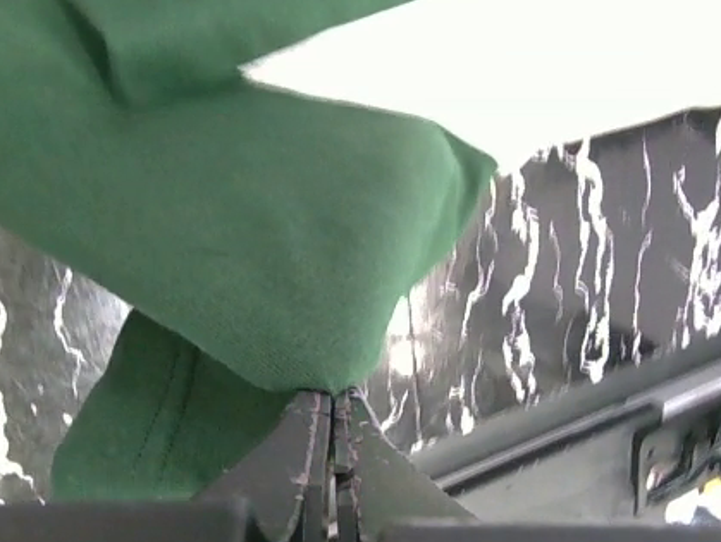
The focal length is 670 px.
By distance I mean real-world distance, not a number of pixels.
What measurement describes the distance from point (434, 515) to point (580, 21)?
1.110 feet

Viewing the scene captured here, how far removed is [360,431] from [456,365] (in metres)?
0.286

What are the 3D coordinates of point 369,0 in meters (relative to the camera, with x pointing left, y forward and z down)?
(-0.003, 0.291, -0.114)

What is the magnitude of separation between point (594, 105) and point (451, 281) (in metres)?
0.127

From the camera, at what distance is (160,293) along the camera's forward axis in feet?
0.588

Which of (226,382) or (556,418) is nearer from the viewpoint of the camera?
(226,382)

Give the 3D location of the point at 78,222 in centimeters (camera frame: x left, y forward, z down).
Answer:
(8.2, 19.3, -1.4)

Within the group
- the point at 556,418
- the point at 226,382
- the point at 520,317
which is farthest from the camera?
the point at 556,418

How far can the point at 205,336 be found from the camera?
0.559 ft

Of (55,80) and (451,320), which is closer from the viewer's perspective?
(55,80)

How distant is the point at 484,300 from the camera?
389 millimetres

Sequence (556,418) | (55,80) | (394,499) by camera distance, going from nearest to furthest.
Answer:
(394,499) < (55,80) < (556,418)

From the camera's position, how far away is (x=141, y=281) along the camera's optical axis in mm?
183

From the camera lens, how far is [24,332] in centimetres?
27.9

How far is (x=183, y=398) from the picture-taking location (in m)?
0.173

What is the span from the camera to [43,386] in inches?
11.26

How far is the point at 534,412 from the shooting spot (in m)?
0.427

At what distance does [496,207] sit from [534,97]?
62mm

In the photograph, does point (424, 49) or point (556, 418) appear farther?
point (556, 418)

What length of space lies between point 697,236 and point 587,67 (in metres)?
0.167

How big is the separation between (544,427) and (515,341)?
71 mm

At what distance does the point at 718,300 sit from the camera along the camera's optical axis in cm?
48.9

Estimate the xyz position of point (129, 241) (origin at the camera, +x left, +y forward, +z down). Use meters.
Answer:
(0.065, 0.188, -0.008)
